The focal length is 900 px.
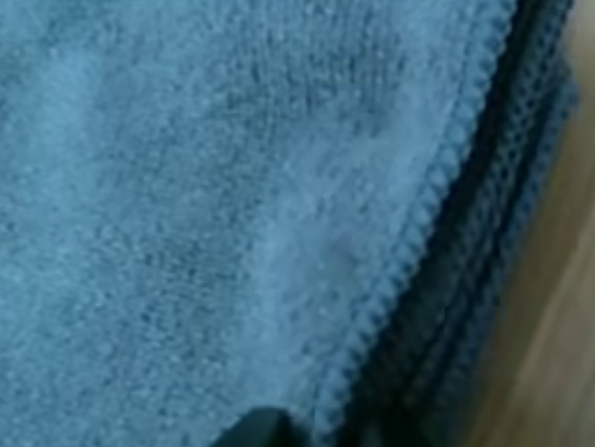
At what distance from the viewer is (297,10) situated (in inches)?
5.94

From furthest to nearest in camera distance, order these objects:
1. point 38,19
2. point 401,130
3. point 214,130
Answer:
point 38,19
point 214,130
point 401,130

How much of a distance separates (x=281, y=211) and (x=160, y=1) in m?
0.053

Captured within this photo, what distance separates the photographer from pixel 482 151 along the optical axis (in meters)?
0.123

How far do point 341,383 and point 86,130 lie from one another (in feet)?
0.283

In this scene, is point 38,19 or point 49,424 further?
point 38,19

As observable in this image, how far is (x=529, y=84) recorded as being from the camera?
4.84 inches

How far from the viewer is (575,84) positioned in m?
0.134

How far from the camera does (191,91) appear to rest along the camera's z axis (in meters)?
0.164

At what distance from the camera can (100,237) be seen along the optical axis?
6.66 inches

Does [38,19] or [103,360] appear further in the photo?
[38,19]

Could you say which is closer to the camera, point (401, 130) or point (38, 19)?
point (401, 130)

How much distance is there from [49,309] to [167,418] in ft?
0.119

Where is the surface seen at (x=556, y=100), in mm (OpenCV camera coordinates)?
(39, -18, 130)

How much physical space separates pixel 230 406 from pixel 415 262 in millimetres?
41

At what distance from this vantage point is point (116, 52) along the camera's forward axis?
0.177m

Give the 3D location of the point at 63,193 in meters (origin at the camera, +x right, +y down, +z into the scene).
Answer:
(-0.043, -0.006, 0.177)

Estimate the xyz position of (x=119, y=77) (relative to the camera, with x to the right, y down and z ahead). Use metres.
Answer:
(-0.033, -0.028, 0.176)

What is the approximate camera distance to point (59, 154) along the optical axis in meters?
0.181

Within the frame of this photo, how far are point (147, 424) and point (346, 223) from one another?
0.048 meters

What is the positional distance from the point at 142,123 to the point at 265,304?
4.7 centimetres

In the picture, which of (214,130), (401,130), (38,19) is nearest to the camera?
(401,130)

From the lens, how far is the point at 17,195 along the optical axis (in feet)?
0.607
